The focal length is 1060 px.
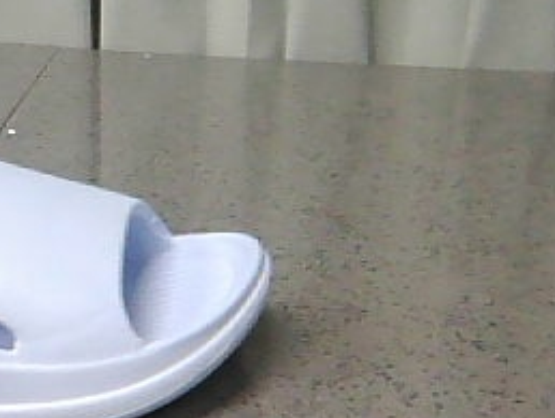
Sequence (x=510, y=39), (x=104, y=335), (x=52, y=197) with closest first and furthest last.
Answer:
(x=104, y=335) < (x=52, y=197) < (x=510, y=39)

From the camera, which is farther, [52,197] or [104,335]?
[52,197]

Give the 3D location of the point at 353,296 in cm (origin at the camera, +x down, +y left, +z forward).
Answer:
(3.2, -2.8, 39.2)

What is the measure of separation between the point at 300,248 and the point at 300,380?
10.5 centimetres

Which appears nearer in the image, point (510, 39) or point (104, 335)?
point (104, 335)

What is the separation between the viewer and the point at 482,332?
0.372 meters

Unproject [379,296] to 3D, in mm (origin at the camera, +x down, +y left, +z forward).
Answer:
(32, -38, 394)

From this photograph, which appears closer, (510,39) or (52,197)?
(52,197)

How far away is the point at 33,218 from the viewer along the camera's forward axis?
314mm

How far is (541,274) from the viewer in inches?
16.69

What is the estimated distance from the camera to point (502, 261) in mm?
433

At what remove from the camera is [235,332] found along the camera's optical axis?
1.018 ft

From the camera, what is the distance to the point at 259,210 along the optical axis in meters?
0.469

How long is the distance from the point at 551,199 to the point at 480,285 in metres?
0.116

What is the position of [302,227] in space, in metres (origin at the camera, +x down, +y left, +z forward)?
(0.008, -0.011, 0.453)

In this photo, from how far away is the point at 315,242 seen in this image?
43.9 cm

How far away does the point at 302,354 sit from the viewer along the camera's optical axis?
0.349 m

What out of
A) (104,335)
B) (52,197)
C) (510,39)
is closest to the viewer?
(104,335)

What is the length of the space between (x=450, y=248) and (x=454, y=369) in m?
0.102

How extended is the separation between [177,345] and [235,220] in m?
0.162

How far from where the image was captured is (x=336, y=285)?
15.81 inches

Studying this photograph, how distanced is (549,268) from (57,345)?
0.223m

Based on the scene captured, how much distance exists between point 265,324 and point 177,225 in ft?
0.307
